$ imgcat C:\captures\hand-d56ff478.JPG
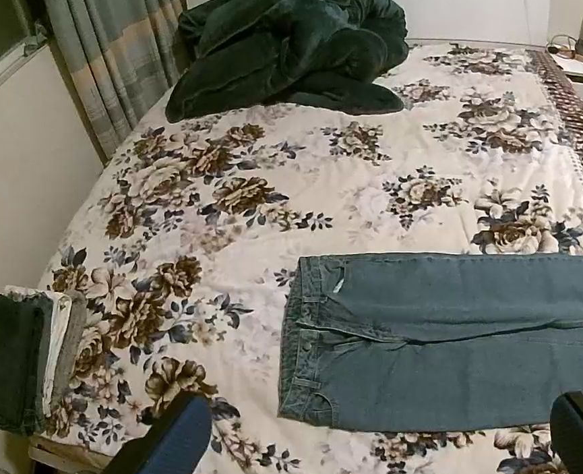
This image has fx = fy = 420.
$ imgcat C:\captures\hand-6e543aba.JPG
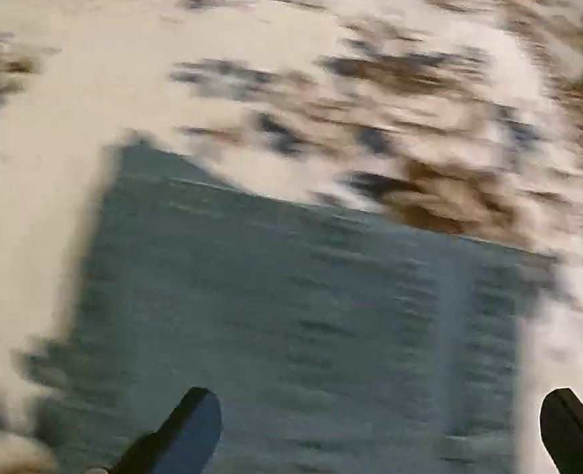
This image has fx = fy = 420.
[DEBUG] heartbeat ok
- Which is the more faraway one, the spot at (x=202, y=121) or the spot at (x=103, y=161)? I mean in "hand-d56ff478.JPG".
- the spot at (x=103, y=161)
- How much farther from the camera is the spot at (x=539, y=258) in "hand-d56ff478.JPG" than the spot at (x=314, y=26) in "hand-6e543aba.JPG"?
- 1.3 feet
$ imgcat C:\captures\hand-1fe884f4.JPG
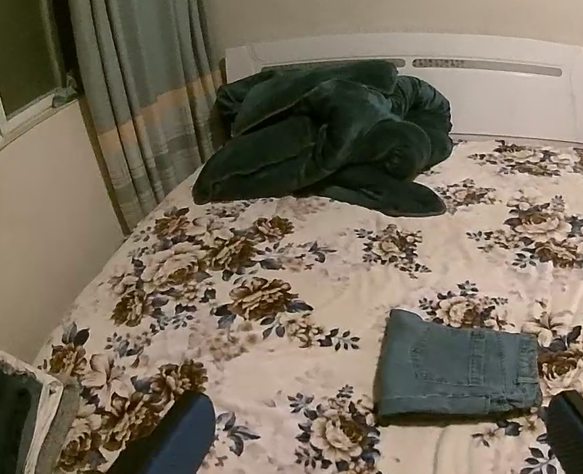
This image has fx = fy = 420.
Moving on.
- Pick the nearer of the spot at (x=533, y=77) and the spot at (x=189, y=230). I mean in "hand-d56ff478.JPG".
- the spot at (x=189, y=230)
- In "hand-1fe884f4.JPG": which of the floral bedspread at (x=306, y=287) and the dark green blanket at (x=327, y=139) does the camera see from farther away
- the dark green blanket
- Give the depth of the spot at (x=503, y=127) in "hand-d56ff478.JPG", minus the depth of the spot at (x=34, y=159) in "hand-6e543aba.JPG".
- 3.2 feet
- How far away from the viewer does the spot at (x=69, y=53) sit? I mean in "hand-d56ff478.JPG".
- roughly 4.7 feet
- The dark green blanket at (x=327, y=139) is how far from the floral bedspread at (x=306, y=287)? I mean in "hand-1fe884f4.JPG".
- roughly 1.9 feet
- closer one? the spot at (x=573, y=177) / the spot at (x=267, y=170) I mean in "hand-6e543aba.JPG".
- the spot at (x=267, y=170)
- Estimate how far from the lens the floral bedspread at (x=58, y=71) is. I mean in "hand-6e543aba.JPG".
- roughly 1.1 feet
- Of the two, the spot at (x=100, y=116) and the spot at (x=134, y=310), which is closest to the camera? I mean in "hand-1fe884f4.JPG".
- the spot at (x=134, y=310)
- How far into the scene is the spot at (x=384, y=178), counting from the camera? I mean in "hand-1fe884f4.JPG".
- roughly 4.5 feet
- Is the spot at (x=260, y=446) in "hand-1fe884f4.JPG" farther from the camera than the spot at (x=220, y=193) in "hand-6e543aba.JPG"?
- yes
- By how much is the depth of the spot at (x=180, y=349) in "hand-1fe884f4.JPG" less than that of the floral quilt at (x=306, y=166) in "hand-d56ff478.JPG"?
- 0.8 feet
